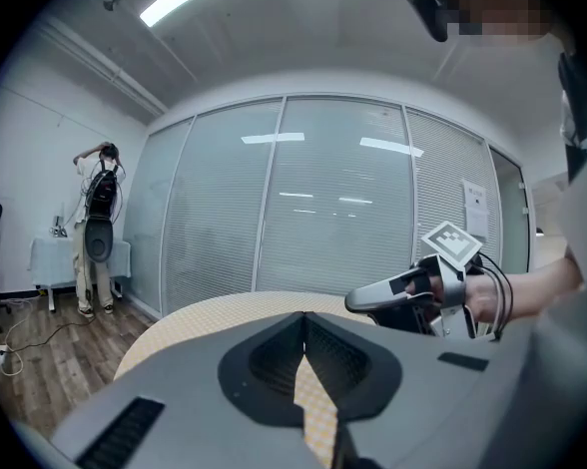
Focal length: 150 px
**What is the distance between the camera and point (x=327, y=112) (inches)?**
42.3 inches

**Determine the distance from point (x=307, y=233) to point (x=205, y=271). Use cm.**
90.6 centimeters

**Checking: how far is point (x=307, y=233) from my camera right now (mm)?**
1021 millimeters

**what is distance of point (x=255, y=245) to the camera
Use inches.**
42.5 inches

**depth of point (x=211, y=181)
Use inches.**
47.6 inches

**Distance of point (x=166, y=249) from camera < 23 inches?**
No

